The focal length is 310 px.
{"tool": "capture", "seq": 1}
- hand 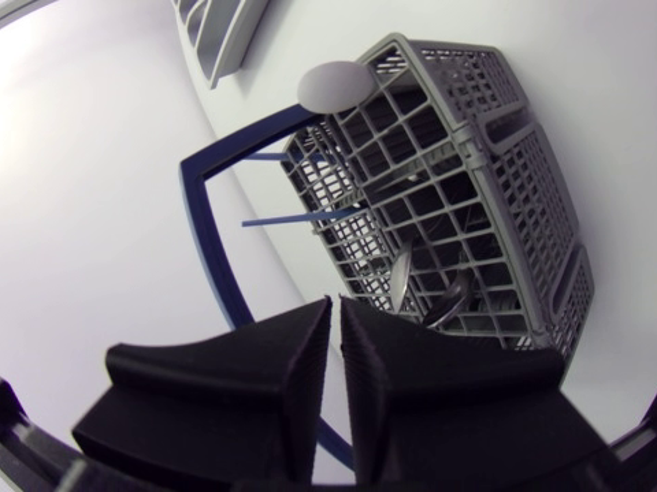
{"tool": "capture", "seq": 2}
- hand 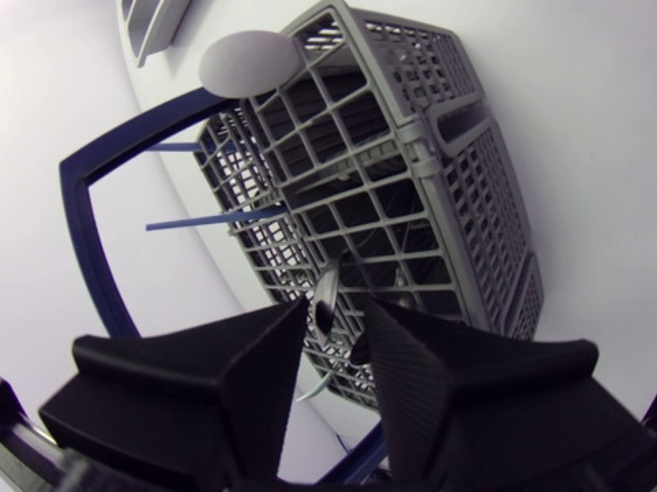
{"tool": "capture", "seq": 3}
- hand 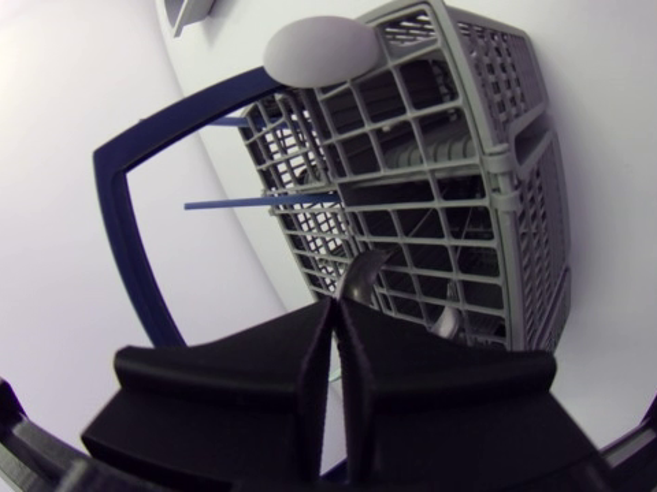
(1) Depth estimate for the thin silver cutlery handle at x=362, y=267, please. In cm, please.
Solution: 12.3 cm
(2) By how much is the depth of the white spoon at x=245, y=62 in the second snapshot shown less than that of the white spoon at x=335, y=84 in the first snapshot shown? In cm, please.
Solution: 3.4 cm
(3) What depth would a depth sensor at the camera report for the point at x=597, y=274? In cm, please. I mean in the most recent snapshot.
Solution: 15.7 cm
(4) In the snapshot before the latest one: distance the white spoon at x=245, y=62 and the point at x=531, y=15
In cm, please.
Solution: 16.1 cm
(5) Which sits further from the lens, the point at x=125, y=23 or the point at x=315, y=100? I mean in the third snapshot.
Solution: the point at x=125, y=23
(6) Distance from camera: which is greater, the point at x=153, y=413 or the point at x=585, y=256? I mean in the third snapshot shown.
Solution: the point at x=585, y=256
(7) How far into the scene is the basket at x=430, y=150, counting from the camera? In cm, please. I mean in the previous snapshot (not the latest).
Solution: 8.7 cm
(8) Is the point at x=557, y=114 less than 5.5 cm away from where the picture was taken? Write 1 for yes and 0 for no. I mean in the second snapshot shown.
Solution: 0
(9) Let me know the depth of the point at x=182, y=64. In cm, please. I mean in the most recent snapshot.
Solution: 50.6 cm
